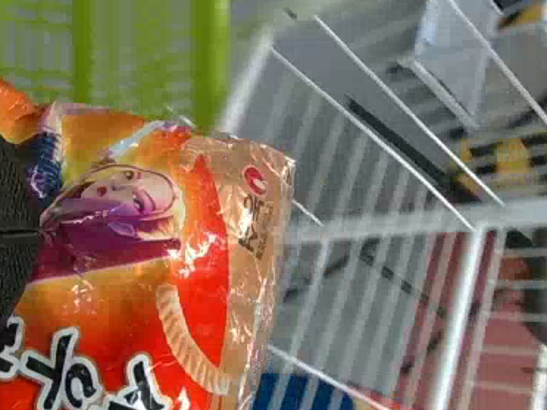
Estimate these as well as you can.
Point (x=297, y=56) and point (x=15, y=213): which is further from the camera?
point (x=297, y=56)

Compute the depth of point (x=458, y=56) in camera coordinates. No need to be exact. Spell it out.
two hundred eight centimetres

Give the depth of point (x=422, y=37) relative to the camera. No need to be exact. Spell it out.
one hundred ninety-five centimetres

